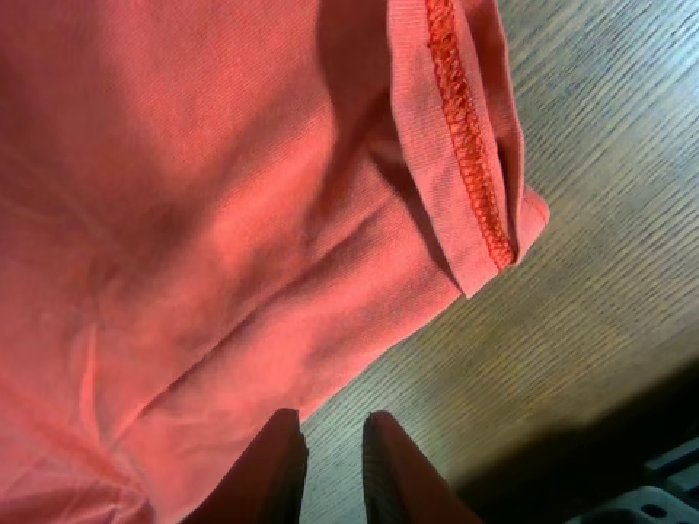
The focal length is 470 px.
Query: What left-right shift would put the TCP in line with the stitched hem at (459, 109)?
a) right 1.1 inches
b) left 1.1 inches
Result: a
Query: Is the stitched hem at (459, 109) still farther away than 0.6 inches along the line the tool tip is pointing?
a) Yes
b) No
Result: a
